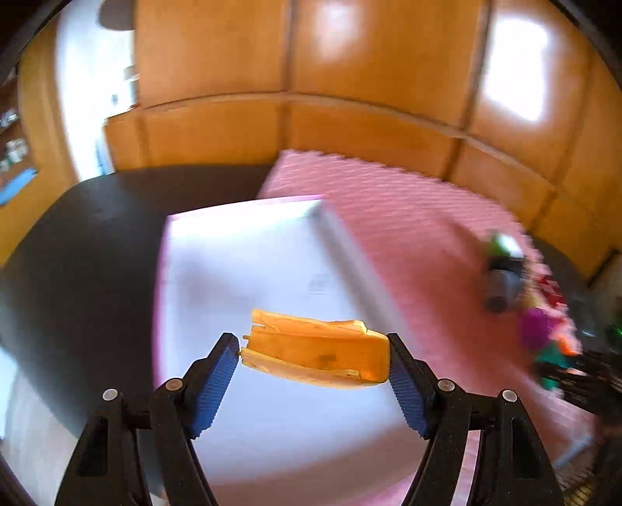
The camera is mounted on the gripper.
Which one is deeper in the image, the surface at (129, 393) or the surface at (144, 99)?
the surface at (144, 99)
How far away does the pink-edged box at (218, 273) sit from the point where this was shot? (in centimetres)
~22.2 cm
Judging by depth only, is the surface at (341, 379) nearer to the viewer than the surface at (435, 166)? Yes or no?
yes
Say whether the surface at (312, 359) is located less than 20 cm from the camera that shot this. Yes or no?
yes
What's the z-distance of the surface at (303, 360) from the camera? (in centimetres)
~11.0 cm
Give an estimate of the distance between the surface at (144, 99) and the pink-edged box at (218, 273). (in centimetres)
~53.6 cm
